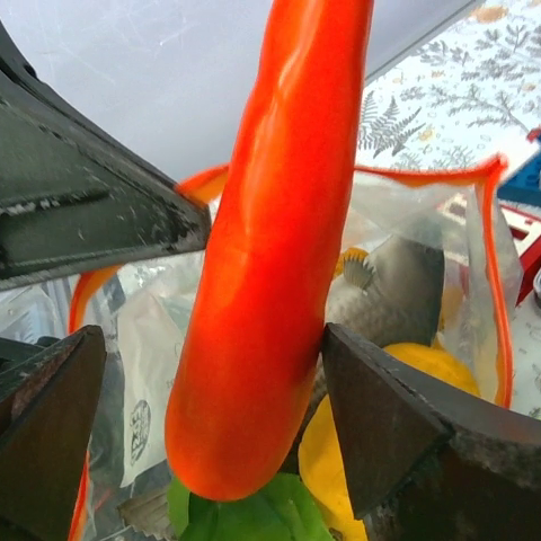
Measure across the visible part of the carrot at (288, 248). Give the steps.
Real span ≈ 3.3 cm
Endpoints: (212, 230), (336, 260)
Span in pixels = √((336 − 212)² + (260 − 230)²) = 128 px
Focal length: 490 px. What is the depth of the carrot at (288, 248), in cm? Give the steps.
Depth = focal length × real span / span in pixels = 490 × 3.3 / 128 = 12.6 cm
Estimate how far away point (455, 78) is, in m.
0.502
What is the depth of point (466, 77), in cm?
49.7
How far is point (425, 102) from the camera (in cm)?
50.3
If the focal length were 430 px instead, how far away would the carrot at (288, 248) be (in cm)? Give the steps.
Depth = focal length × real span / span in pixels = 430 × 3.3 / 128 = 11.1 cm
